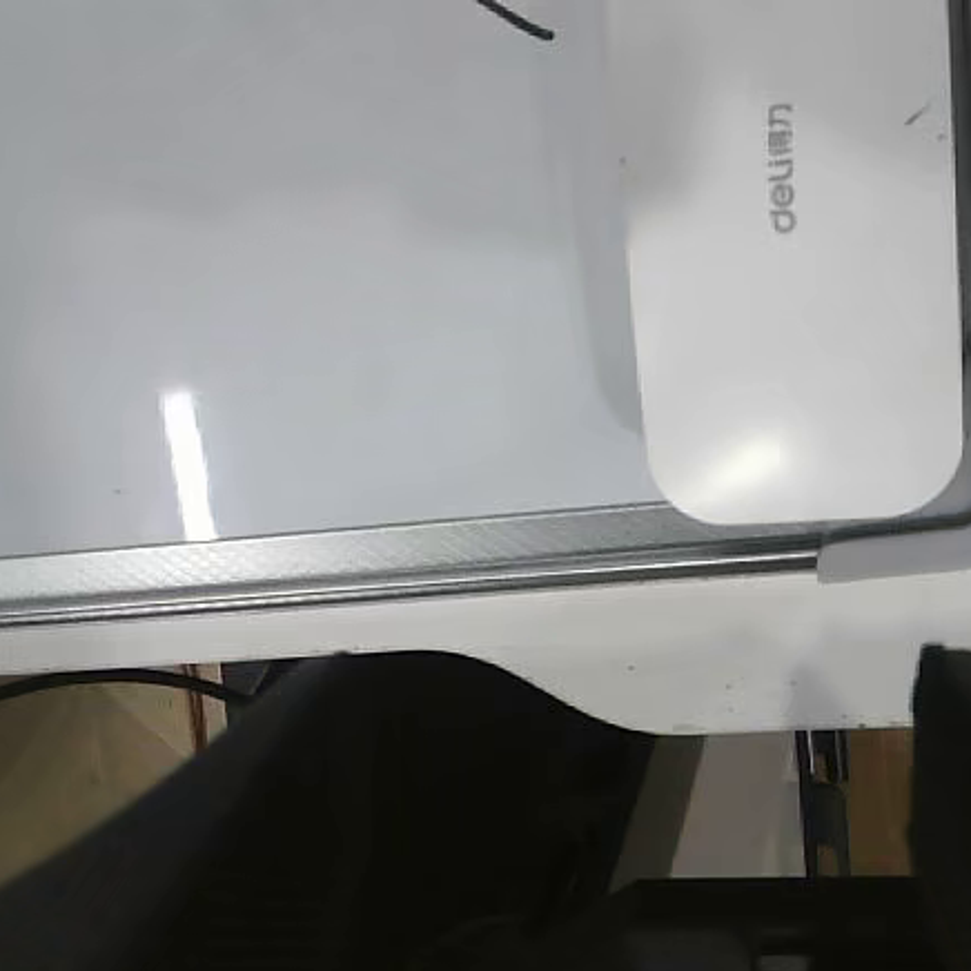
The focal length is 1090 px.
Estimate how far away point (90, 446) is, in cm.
27.4
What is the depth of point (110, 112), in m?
0.261
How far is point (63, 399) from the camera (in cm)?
27.4
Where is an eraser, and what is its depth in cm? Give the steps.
Pixel: (800, 281)
Opposite edges: (628, 265), (957, 251)
Size in pixels = sqrt((957 - 628)^2 + (265 - 251)^2) = 329 px
Actual size: about 6.1 cm
Depth = focal length * actual size / size in pixels = 1090 * 6.1 / 329 = 20.2 cm
